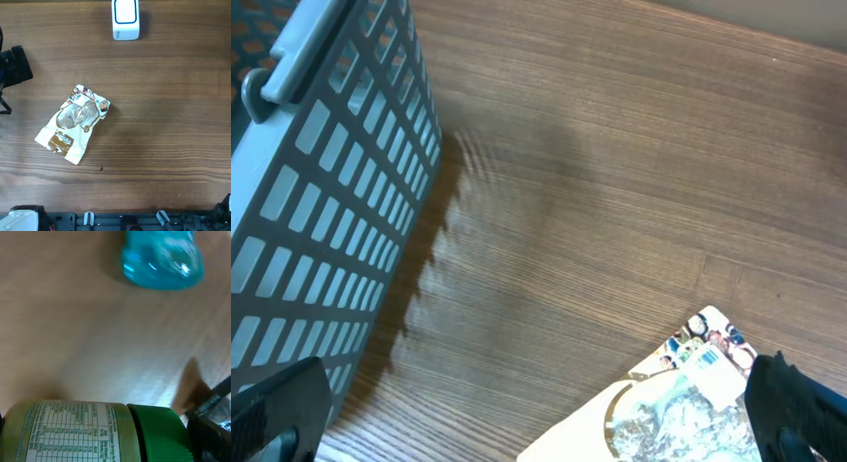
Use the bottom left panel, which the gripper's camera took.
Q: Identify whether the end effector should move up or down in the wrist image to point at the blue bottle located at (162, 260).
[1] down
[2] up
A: [2] up
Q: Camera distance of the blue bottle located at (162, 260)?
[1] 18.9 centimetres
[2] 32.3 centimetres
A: [1] 18.9 centimetres
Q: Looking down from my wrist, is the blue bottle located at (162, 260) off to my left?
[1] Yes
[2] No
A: [2] No
